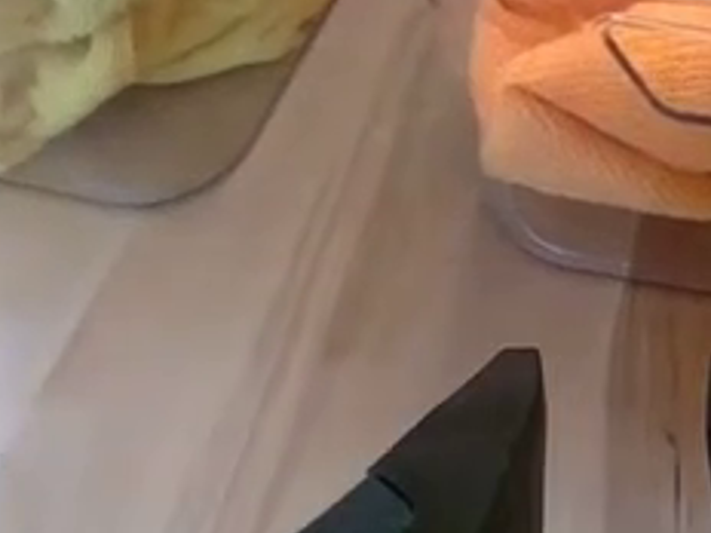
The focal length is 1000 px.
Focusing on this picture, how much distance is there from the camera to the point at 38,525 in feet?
0.803

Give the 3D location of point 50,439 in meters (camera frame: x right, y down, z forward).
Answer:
(-0.071, 0.041, 0.257)

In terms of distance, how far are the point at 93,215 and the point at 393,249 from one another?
0.286 ft

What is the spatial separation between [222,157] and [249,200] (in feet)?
0.064

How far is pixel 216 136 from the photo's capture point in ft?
1.006

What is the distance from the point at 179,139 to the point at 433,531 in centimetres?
25.4

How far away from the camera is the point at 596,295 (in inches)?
9.77

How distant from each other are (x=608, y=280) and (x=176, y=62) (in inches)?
5.45

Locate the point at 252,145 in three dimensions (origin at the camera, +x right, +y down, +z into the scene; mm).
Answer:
(-29, -36, 302)

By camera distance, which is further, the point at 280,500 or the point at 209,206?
the point at 209,206

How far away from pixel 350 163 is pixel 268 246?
0.114ft

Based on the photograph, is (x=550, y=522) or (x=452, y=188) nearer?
(x=550, y=522)

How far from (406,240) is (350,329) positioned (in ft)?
0.099

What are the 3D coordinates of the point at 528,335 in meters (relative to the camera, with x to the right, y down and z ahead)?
(0.043, 0.017, 0.246)

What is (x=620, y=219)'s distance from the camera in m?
0.258

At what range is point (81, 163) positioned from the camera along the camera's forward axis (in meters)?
0.309

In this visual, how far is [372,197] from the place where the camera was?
0.282m

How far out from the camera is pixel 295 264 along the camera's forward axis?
27.4 centimetres

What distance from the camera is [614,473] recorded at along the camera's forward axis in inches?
8.69

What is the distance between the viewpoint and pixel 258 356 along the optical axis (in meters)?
0.259

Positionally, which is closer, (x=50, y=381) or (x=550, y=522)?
(x=550, y=522)
